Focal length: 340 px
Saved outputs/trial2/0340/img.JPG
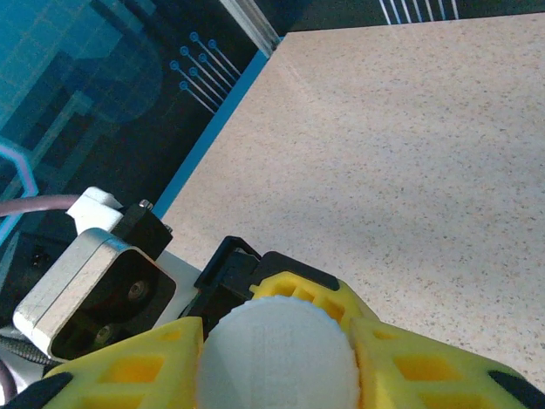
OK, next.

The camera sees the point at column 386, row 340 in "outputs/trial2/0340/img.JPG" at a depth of 3 in.
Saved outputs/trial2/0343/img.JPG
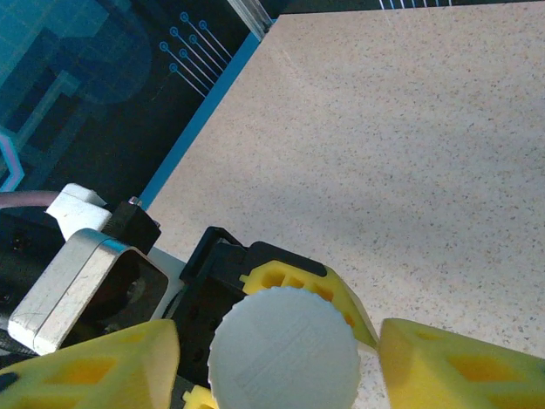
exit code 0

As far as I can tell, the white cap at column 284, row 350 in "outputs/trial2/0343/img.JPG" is 4 in from the camera.
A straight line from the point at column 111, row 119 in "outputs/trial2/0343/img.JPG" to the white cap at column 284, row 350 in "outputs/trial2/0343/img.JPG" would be 27 in long.
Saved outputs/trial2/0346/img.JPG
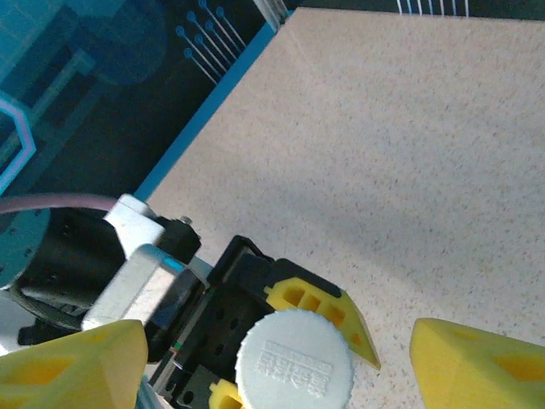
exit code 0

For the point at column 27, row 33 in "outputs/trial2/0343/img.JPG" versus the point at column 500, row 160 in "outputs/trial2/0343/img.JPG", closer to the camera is the point at column 500, row 160 in "outputs/trial2/0343/img.JPG".
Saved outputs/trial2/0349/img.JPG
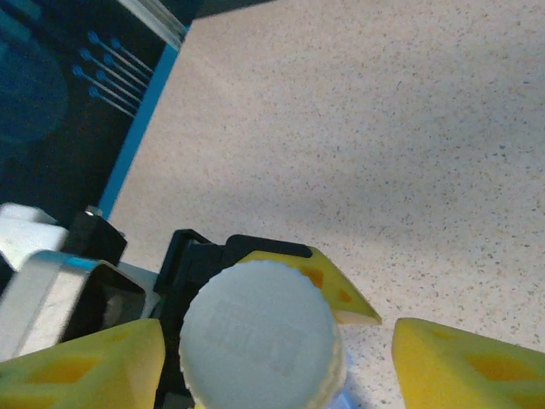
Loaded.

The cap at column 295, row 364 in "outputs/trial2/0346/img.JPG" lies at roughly 5 in from the camera.
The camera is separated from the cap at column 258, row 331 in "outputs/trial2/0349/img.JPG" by 3 in.
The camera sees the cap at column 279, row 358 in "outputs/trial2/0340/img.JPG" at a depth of 3 in.
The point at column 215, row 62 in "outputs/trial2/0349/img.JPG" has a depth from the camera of 25 in.
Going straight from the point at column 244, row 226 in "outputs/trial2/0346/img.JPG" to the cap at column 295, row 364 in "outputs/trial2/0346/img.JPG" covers 17 in.
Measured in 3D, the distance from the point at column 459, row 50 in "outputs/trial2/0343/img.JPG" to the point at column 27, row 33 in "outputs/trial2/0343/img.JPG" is 25 in.
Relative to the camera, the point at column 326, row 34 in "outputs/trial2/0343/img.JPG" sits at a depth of 24 in.
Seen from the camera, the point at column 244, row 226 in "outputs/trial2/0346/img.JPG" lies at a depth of 21 in.
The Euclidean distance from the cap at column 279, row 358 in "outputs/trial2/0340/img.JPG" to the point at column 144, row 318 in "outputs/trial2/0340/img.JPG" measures 3 in.
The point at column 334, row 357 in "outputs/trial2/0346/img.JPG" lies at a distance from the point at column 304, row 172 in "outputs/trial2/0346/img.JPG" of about 16 in.
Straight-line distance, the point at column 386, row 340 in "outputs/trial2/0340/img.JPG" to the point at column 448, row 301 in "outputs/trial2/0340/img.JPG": 12 in.
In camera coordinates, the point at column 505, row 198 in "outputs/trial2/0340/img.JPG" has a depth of 13 in.
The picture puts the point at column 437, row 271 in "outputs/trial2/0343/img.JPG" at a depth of 13 in.
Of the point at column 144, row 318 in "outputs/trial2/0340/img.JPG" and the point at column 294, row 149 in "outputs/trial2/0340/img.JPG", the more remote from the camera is the point at column 294, row 149 in "outputs/trial2/0340/img.JPG".
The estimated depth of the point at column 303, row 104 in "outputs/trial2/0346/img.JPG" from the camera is 23 in.
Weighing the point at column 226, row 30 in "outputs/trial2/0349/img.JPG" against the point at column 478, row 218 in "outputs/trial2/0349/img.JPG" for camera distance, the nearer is the point at column 478, row 218 in "outputs/trial2/0349/img.JPG".
